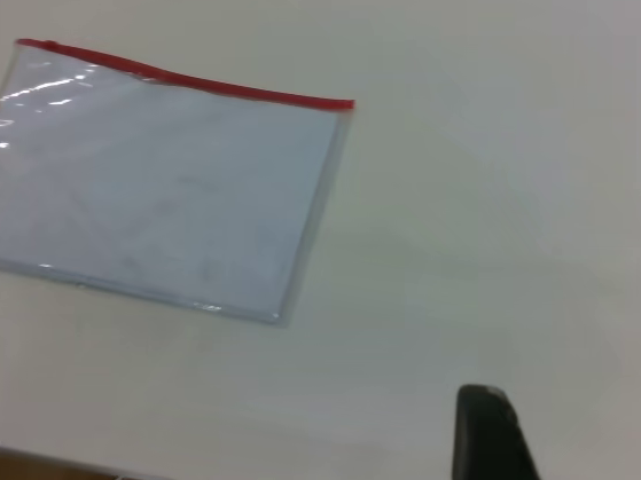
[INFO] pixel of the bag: (159, 191)
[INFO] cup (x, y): not in the image
